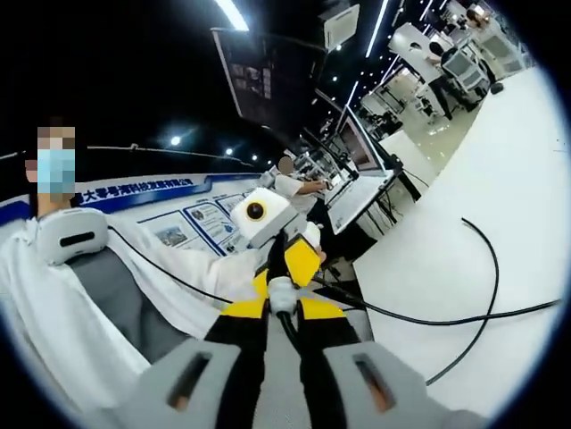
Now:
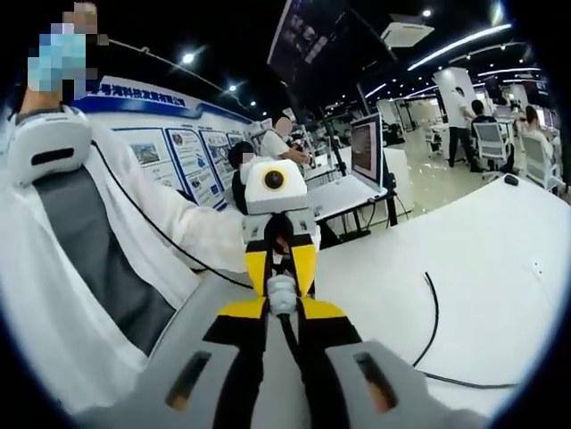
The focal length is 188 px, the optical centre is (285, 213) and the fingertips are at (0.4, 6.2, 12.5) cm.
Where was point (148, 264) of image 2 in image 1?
[183, 317]
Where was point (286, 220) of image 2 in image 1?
[284, 234]
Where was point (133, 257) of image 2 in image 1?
[167, 313]
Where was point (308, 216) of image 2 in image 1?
[299, 222]
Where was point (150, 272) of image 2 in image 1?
[186, 323]
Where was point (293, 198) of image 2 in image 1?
[279, 216]
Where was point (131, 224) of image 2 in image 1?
[160, 285]
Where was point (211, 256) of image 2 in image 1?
[240, 296]
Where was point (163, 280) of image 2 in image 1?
[198, 327]
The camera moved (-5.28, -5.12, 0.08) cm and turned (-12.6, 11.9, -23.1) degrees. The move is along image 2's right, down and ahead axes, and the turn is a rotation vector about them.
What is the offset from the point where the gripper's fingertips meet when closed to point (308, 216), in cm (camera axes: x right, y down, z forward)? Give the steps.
Same point in image 1: (299, 222)
Lens distortion: small
Corrected for the turn = (299, 222) rotated by (12.6, -11.9, 23.1) degrees = (264, 178)
Shift in x = 264 − 308 = -44 px
Pixels from centre = 264 − 285 = -21 px
Depth = (focal length × move right − pixels from centre × move ahead) / shift = (188 × (-5.28) − (-21) × 0.08) / (-44) = (-992.64 − (-1.68)) / (-44) = -990.96 / (-44) = 22.5 cm
Right of the camera = (x − centre x) × depth / focal length = (308 − 285) × 22.5 / 188 = 2.8 cm
Down from the camera = (y − centre y) × depth / focal length = (216 − 213) × 22.5 / 188 = 0.4 cm
From the fingertips = (right, down, depth) − fingertips = (2.8, 0.4, 22.5) − (0.4, 6.2, 12.5) = (2.4, -5.8, 10.0) cm
Would closing now pinch that exact spot? no
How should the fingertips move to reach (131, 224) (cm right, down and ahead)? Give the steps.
Same point in image 1: (160, 285)
Lens distortion: noticeable, but triangulation still works here
Corrected for the turn = (160, 285) rotated by (12.6, -11.9, 23.1) degrees = (86, 180)
Shift in x = 86 − 131 = -45 px
Pixels from centre = 86 − 285 = -199 px
Depth = (focal length × move right − pixels from centre × move ahead) / shift = (188 × (-5.28) − (-199) × 0.08) / (-45) = (-992.64 − (-15.92)) / (-45) = -976.72 / (-45) = 21.7 cm
Right of the camera ≈ -23.8 cm
Down from the camera ≈ 1.7 cm
From the fingertips = (right, down, depth) − fingertips = (-23.8, 1.7, 21.7) − (0.4, 6.2, 12.5) = (-24.2, -4.5, 9.2) cm
Would closing now pinch that exact spot? no
